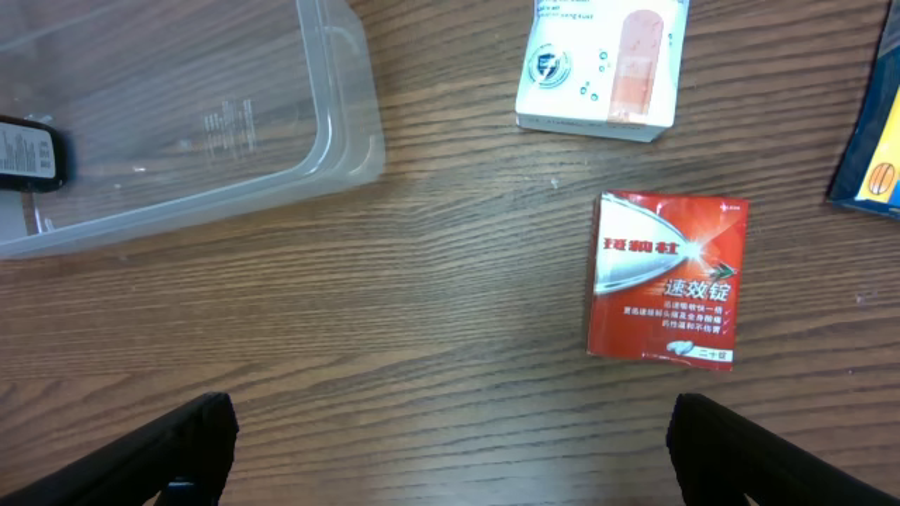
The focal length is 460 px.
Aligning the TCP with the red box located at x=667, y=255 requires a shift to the right.
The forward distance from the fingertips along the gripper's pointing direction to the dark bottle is 0.25 metres.
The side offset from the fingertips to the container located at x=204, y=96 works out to 0.17 metres to the left.
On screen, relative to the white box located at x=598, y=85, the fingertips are lower.
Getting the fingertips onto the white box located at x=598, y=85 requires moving 0.07 metres to the right, 0.05 metres up and 0.17 metres forward.
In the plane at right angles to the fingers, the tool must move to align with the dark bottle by 0.30 metres to the left and 0.01 metres up.
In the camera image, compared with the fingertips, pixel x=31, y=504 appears lower.
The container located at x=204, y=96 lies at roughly 0.32 metres from the camera.
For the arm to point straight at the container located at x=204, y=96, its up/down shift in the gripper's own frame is 0.04 metres up.
